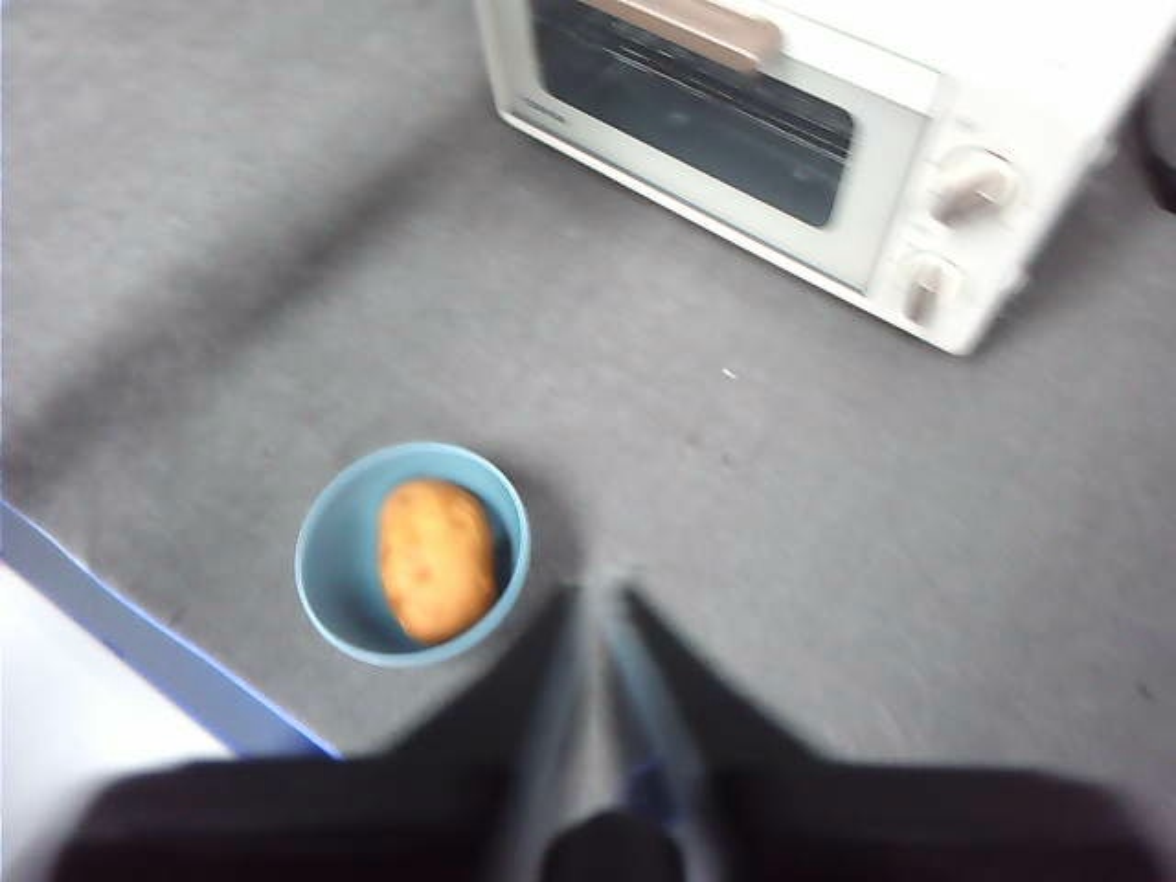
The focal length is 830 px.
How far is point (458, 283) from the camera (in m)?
0.576
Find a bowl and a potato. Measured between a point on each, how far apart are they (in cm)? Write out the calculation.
Bowl: at (337, 574), depth ~ 45.4 cm
Potato: at (434, 552), depth ~ 43.0 cm
Difference in the image plane ~ 6.0 cm
Depth difference = 45.4 - 43.0 = 2.4 cm
Total distance = sqrt(difference in the image plane**2 + depth difference**2) = sqrt(6.0**2 + 2.4**2) = 6.5 cm
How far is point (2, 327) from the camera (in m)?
0.582
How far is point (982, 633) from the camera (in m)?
0.449
